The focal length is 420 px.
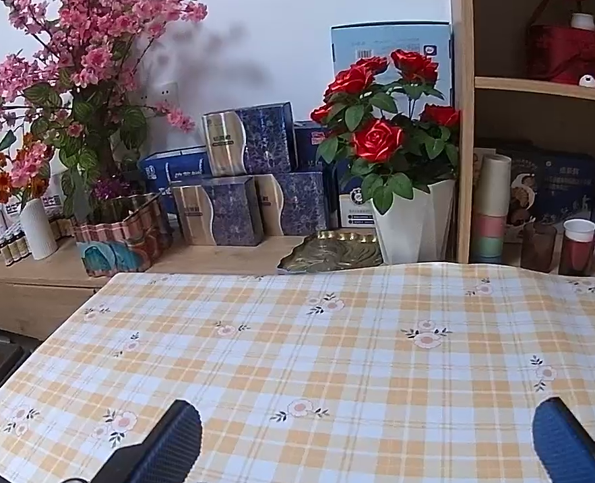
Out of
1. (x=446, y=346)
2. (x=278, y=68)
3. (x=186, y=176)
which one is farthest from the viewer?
(x=186, y=176)

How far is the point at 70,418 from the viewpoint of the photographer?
1.614ft

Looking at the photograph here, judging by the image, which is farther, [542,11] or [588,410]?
[542,11]

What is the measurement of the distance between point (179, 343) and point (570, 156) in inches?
35.86

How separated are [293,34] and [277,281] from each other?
0.645 meters

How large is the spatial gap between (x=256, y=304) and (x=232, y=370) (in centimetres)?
16.8

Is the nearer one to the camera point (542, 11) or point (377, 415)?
point (377, 415)

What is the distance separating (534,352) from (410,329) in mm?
187

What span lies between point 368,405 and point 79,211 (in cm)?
127.4

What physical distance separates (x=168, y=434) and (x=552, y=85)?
0.678 meters

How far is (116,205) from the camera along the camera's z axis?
3.708 feet

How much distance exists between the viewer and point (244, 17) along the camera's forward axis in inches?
39.45

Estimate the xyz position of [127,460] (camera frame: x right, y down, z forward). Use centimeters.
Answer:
(-4.1, 4.8, 8.1)

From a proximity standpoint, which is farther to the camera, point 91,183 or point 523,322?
point 91,183

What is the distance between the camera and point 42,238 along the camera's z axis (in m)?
1.220

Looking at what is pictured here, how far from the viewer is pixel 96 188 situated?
1.174m

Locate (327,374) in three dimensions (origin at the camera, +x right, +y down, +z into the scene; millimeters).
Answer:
(36, 173, 521)

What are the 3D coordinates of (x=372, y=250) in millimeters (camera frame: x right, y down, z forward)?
(166, 19, 914)

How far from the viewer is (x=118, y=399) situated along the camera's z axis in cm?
52.4

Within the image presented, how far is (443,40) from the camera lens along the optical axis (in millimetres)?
805

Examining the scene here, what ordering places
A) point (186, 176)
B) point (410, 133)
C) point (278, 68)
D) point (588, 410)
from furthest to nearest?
point (186, 176), point (278, 68), point (410, 133), point (588, 410)

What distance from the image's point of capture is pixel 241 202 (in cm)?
98.5

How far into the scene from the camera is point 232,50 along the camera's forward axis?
41.35 inches
